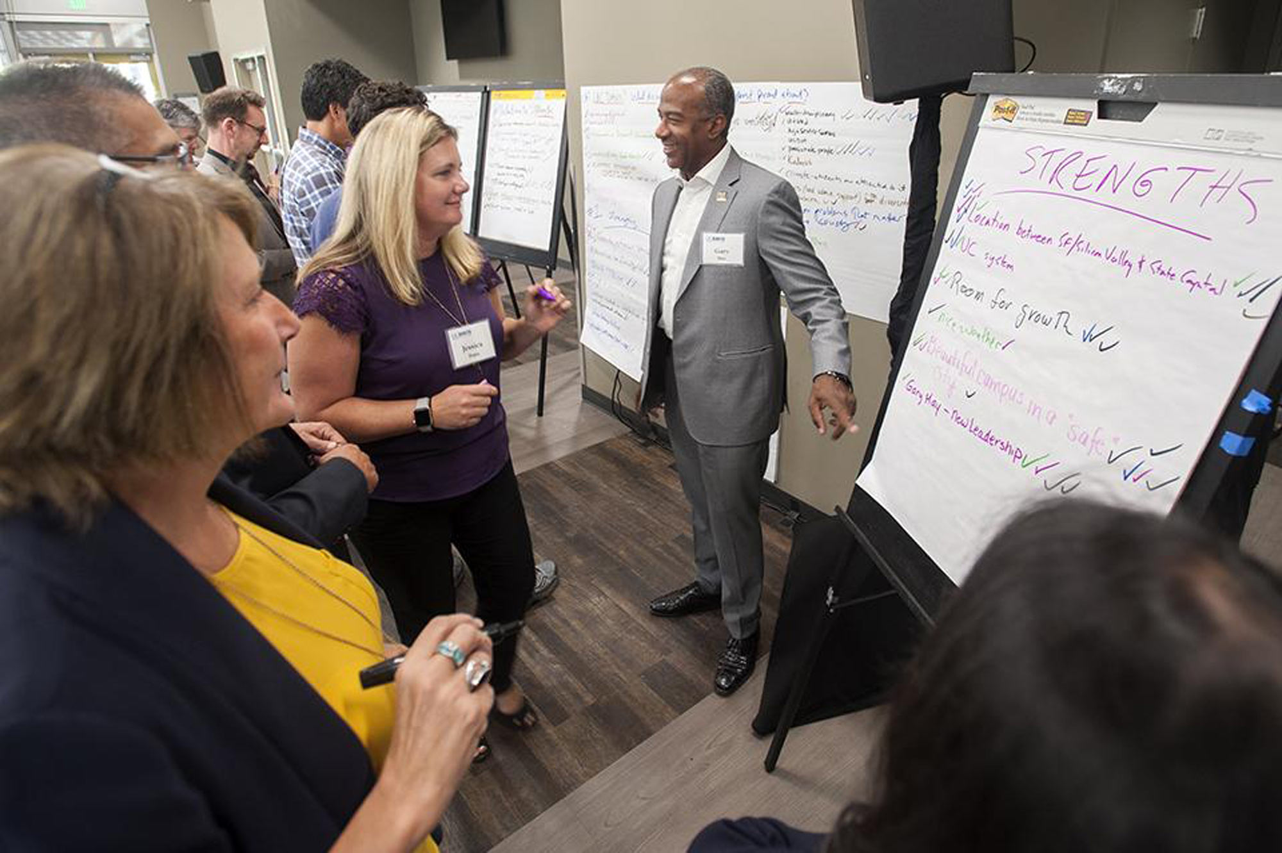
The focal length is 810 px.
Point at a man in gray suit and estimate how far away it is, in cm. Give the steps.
Position in the image: (727, 345)
Edges: (716, 73), (737, 688)
Size in the image = sqrt((737 - 716)^2 + (688 - 73)^2) = 615 px
True size: about 185.3 cm
Depth = focal length * true size / size in the image = 810 * 185.3 / 615 = 244.1 cm
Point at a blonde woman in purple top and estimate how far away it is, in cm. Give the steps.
Position in the image: (422, 380)
Edges: (375, 119), (509, 724)
Size in the image = sqrt((509 - 375)^2 + (724 - 119)^2) = 620 px
True size: about 155.4 cm
Depth = focal length * true size / size in the image = 810 * 155.4 / 620 = 203.0 cm
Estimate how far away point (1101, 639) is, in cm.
76.4
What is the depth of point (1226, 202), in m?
1.249
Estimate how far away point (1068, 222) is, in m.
1.449
